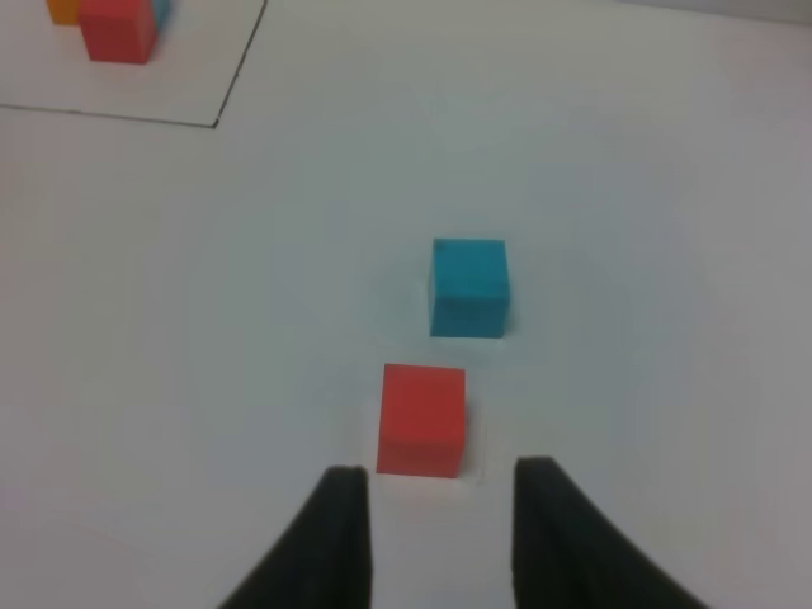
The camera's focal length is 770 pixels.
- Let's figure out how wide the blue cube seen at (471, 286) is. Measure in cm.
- About 4.3 cm across.
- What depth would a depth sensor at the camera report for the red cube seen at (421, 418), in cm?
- It's roughly 36.2 cm from the lens.
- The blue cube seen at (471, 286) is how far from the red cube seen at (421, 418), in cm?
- Just about 8.4 cm.
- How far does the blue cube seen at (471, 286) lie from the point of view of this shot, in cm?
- Roughly 41.0 cm from the viewpoint.
